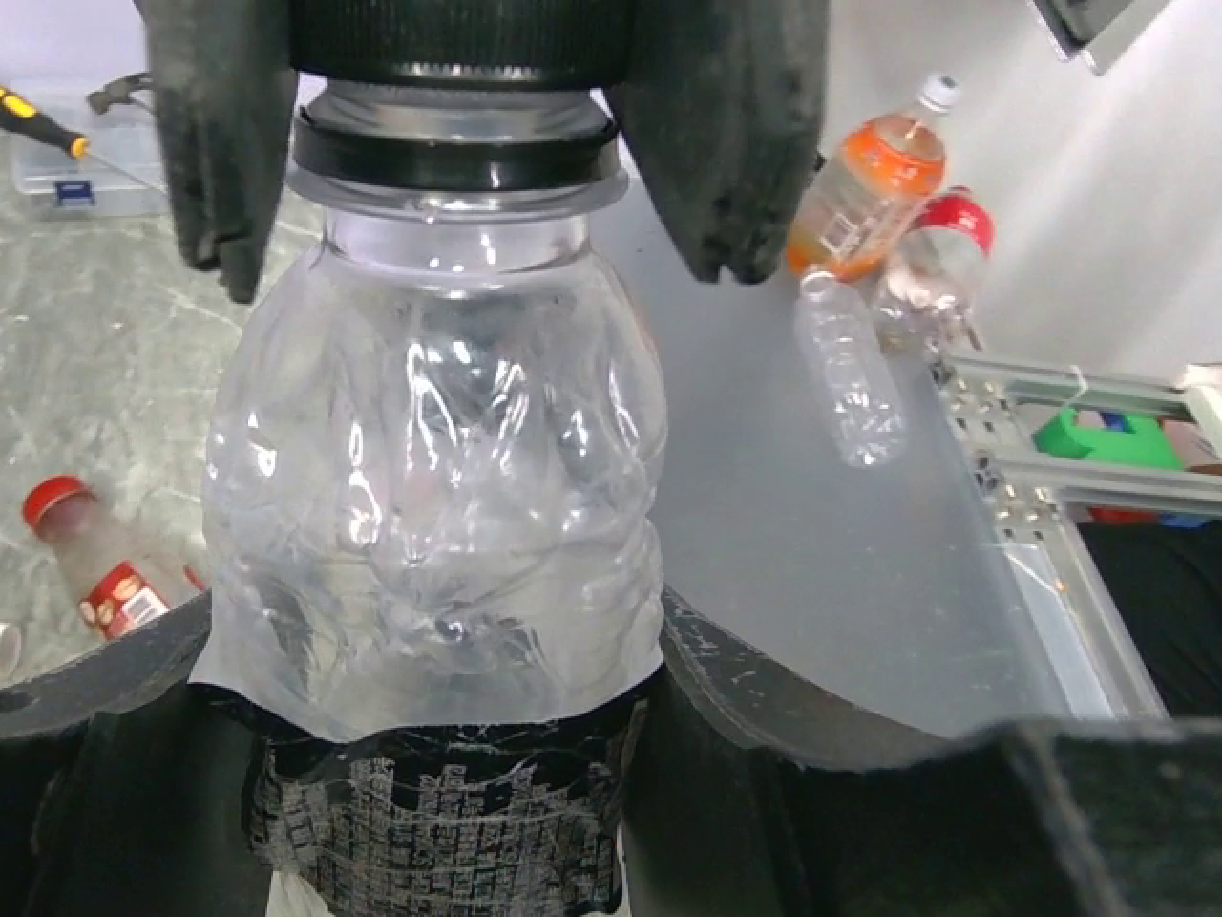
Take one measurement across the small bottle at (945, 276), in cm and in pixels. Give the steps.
Physical size ≈ 8.4 cm
Edge pixels: (889, 257), (977, 287)
Size in pixels = √((977 − 889)² + (287 − 257)²) = 93 px
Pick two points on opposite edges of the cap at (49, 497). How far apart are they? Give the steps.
Physical size ≈ 3.6 cm
Edge pixels: (24, 514), (77, 480)
Size in pixels = √((77 − 24)² + (514 − 480)²) = 63 px
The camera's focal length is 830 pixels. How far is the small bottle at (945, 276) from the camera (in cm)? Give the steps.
Distance = focal length × physical size ÷ size in pixels = 830 × 8.4 ÷ 93 = 75.0 cm
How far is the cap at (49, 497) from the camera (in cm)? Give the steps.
Distance = focal length × physical size ÷ size in pixels = 830 × 3.6 ÷ 63 = 47.4 cm
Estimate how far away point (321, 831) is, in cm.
9.1
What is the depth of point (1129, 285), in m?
0.97
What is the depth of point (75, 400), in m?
0.58
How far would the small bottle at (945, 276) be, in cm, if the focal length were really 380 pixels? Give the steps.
Distance = focal length × physical size ÷ size in pixels = 380 × 8.4 ÷ 93 = 34.3 cm
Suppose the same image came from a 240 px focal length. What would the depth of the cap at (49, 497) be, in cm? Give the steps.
Distance = focal length × physical size ÷ size in pixels = 240 × 3.6 ÷ 63 = 13.7 cm
